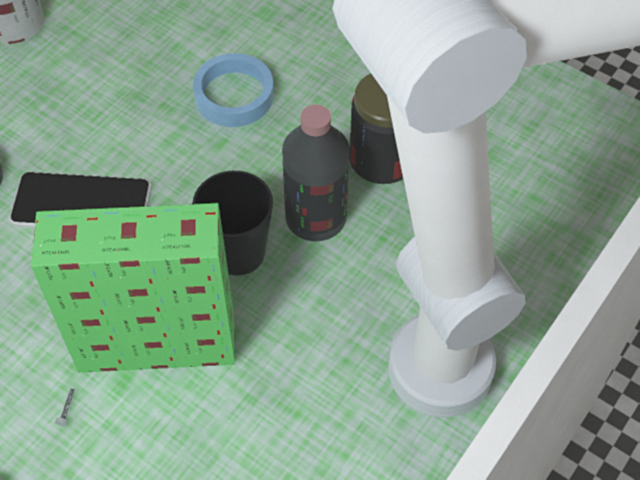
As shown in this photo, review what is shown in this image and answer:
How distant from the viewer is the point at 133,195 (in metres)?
1.191

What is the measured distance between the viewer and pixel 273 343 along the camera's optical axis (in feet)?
3.607

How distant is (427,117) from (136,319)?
472mm

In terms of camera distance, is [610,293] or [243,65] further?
[243,65]

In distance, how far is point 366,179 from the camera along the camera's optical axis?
1204 mm

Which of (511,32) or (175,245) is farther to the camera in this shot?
(175,245)

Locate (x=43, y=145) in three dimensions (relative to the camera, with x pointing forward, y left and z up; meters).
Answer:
(1.239, 0.326, 0.112)

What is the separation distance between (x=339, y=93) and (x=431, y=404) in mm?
433

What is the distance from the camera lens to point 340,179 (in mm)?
1088

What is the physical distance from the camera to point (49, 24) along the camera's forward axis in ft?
4.411

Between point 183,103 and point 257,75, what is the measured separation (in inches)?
3.81

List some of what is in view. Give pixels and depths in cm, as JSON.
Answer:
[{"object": "box", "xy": [137, 286], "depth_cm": 94.1}, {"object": "bottle", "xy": [315, 176], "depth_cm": 106.4}]

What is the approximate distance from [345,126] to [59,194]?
1.124 ft

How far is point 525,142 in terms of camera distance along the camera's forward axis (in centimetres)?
124.3

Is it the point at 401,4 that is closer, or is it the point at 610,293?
the point at 401,4

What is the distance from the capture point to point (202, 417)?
105.5 centimetres

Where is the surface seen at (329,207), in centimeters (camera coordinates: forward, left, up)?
(111.7, -1.0, 3.5)

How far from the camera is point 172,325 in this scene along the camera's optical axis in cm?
100.6
